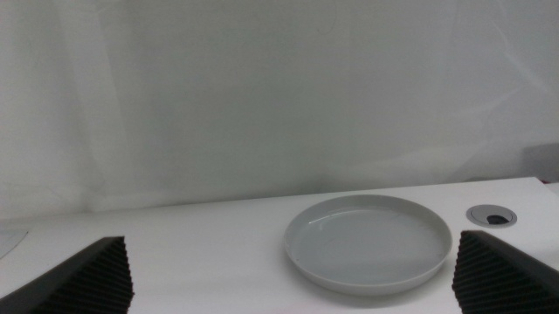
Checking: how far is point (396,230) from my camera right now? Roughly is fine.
approx. 0.48 meters
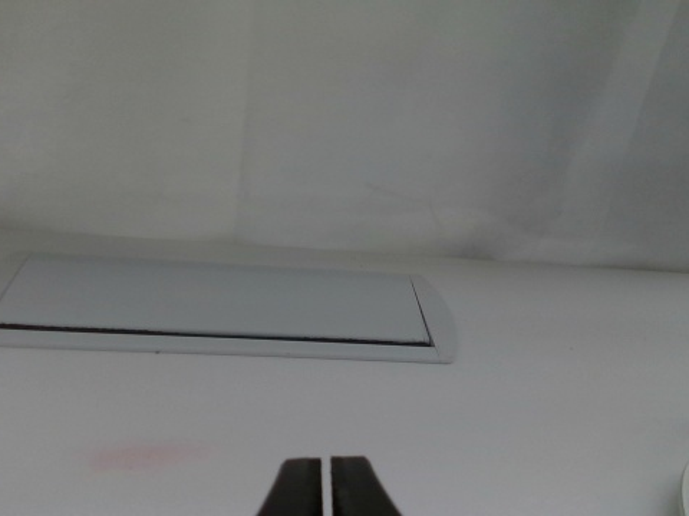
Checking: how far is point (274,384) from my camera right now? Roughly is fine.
approx. 0.41 meters
